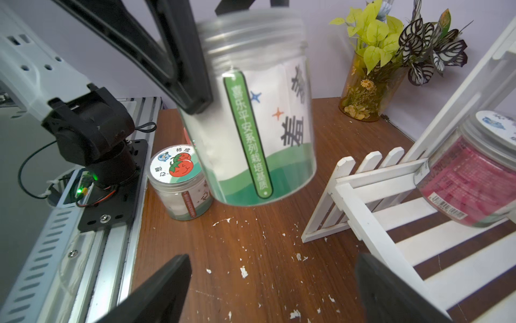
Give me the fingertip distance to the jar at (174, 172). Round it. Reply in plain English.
Approximately 23 cm.
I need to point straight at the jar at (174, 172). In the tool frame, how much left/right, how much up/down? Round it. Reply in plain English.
It's 15 cm left and 5 cm down in the gripper's frame.
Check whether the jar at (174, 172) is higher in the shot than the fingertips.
Yes.
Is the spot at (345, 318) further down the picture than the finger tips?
Yes.
